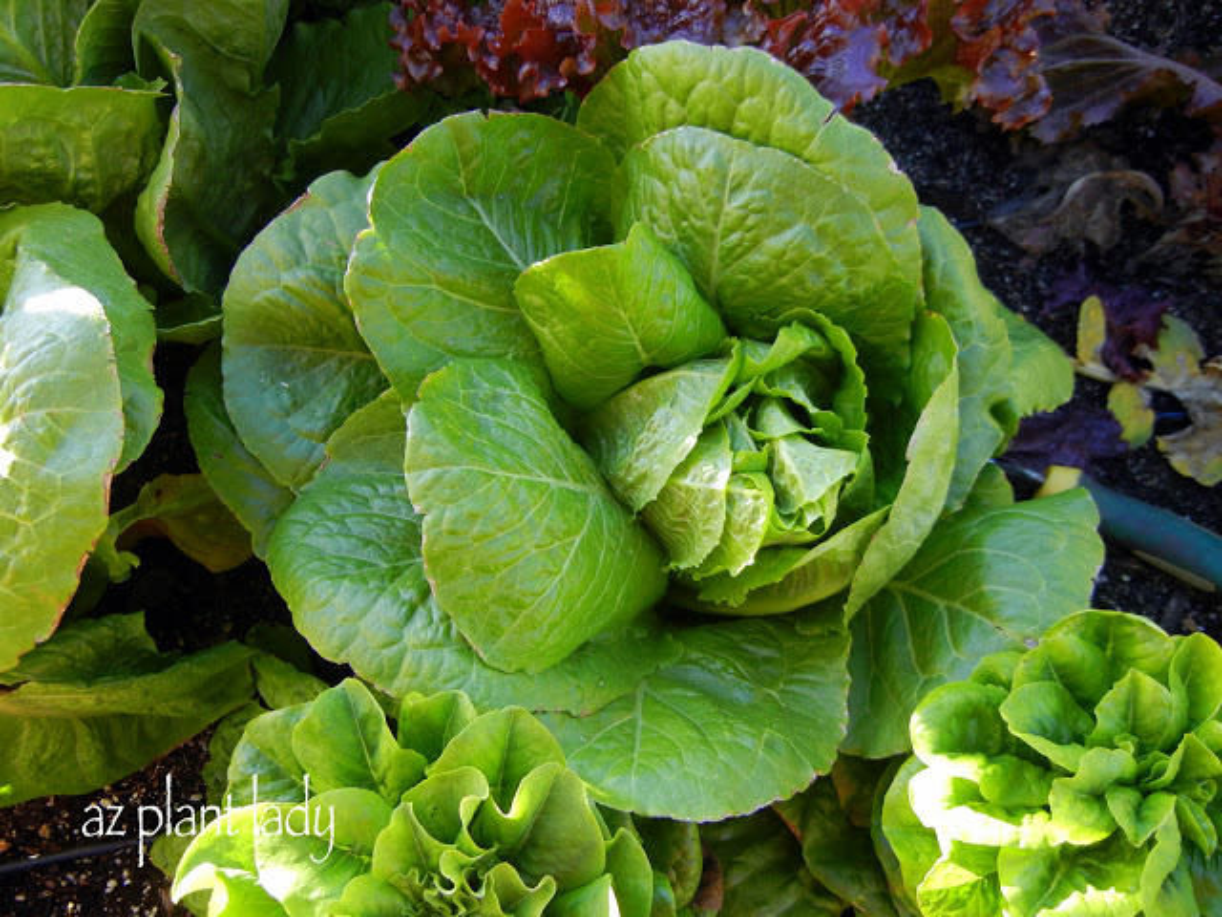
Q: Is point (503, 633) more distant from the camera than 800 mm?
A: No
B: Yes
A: A
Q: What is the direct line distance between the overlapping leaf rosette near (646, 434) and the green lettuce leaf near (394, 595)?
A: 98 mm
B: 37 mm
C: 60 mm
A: A
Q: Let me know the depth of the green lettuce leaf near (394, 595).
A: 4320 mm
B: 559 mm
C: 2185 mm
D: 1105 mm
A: B
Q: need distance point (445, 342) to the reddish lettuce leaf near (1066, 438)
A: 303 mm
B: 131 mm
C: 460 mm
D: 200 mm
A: A
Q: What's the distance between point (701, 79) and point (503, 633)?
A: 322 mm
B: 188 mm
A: B
